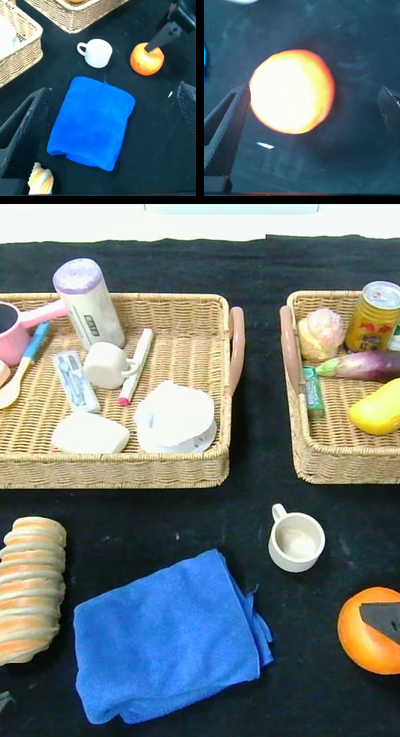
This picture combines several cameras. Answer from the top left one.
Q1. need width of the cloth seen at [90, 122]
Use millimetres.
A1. 118 millimetres

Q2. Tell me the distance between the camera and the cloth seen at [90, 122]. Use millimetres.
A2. 288 millimetres

